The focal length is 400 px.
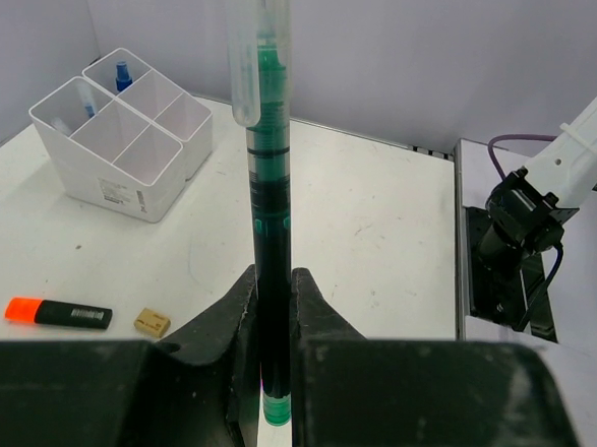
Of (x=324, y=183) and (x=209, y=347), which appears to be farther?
(x=324, y=183)

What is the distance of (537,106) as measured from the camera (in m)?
0.69

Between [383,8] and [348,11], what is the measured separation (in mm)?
57

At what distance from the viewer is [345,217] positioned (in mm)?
596

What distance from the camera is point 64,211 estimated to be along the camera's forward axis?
1.753ft

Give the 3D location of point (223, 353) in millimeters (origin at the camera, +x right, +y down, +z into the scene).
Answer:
(-13, 23, 69)

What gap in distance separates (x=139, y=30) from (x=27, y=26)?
0.19 meters

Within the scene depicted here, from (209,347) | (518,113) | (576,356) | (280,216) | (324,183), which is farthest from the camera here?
(518,113)

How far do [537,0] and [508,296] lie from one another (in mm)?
429

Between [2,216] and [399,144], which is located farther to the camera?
[399,144]

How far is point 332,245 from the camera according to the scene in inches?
21.92

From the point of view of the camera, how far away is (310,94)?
772 millimetres

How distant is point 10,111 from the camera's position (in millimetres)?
649

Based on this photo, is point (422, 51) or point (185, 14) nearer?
point (422, 51)

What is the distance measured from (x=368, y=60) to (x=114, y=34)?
0.50 m

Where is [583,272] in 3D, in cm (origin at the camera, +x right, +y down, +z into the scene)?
(42.3, 7.3, 58.9)

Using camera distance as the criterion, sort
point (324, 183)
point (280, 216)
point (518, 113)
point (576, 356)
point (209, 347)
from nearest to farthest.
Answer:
point (209, 347) < point (280, 216) < point (576, 356) < point (324, 183) < point (518, 113)

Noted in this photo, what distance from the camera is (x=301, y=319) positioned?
0.09 m

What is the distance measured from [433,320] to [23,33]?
0.76 meters

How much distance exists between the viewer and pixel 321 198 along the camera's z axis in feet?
2.03

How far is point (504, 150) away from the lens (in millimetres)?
764

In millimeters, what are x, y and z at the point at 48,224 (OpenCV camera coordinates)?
(-329, 1, 517)

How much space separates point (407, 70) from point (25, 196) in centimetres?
63.0
